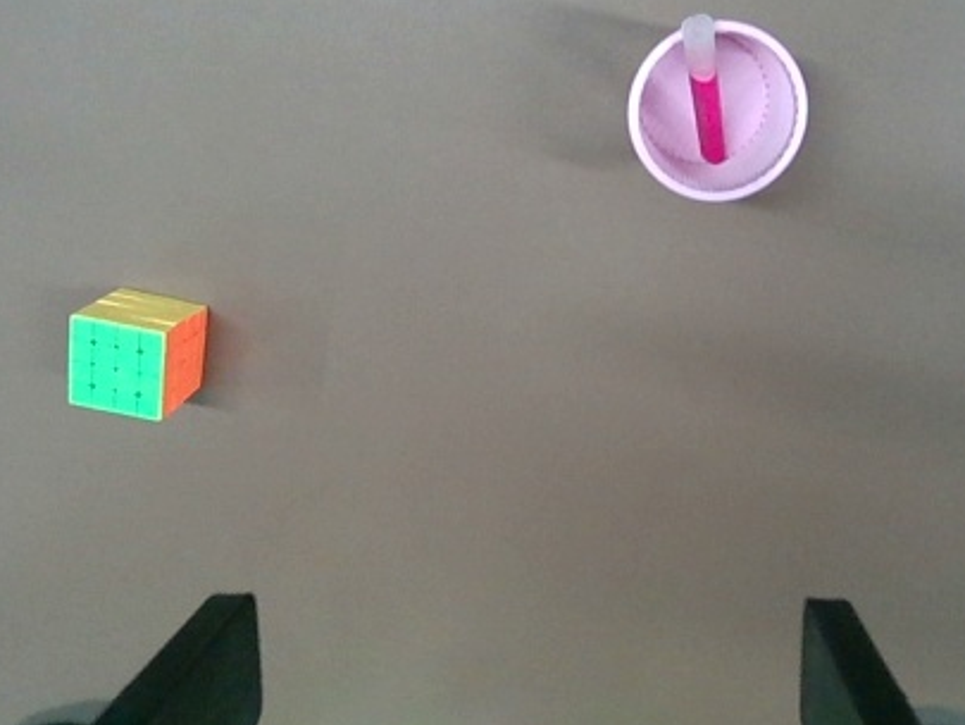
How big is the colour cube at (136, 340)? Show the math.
Actual span: about 7.8 cm
Edge pixels: (128, 413), (142, 292)
Span in the image = sqrt((142 - 128)^2 + (413 - 292)^2) = 122 px
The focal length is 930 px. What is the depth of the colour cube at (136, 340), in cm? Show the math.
Depth = focal length * actual span / span in the image = 930 * 7.8 / 122 = 59.5 cm
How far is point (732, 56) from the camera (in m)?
0.542
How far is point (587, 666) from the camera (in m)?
0.673
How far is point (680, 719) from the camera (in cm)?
68.2
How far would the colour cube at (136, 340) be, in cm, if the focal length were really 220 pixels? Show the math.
Depth = focal length * actual span / span in the image = 220 * 7.8 / 122 = 14.1 cm
